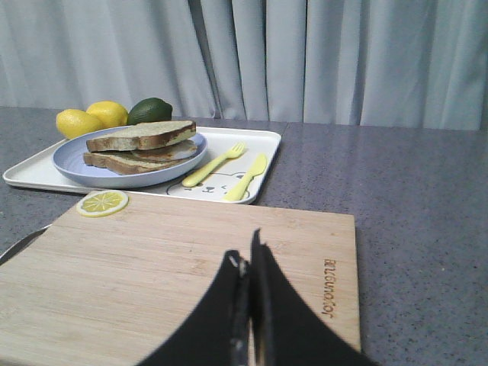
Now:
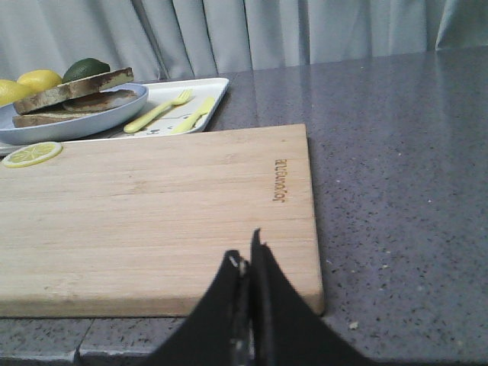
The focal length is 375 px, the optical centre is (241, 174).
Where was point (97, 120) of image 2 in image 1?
[160, 175]
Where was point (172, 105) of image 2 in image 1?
[227, 158]
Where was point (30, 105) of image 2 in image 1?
[102, 146]
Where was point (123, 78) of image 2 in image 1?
[188, 134]
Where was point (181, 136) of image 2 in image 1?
[236, 207]
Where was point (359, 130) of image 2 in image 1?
[405, 228]
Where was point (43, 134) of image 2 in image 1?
[112, 183]
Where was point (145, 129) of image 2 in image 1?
[201, 184]
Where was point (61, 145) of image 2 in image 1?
[127, 196]
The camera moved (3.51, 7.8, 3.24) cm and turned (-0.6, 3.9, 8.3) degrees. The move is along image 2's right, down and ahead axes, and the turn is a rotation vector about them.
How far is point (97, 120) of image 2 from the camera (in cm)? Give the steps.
Same point in image 1: (160, 175)
Lens distortion: small
Corrected for the turn = (160, 175) rotated by (0.6, -3.9, -8.3) degrees = (134, 185)
Shift in y = 185 − 120 = 65 px
Pixels from centre = 185 − 174 = 11 px
Depth = (focal length × move down − pixels from centre × move ahead) ÷ shift = (375 × 7.8 − 11 × 3.24) ÷ 65 = (2925 − 35.64) ÷ 65 = 2889.36 ÷ 65 = 44.5 cm
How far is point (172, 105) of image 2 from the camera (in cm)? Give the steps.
Same point in image 1: (227, 158)
Lens distortion: small
Corrected for the turn = (227, 158) rotated by (0.6, -3.9, -8.3) degrees = (199, 158)
Shift in y = 158 − 105 = 53 px
Pixels from centre = 158 − 174 = -16 px
Depth = (focal length × move down − pixels from centre × move ahead) ÷ shift = (375 × 7.8 − (-16) × 3.24) ÷ 53 = (2925 − (-51.84)) ÷ 53 = 2976.84 ÷ 53 = 56.2 cm
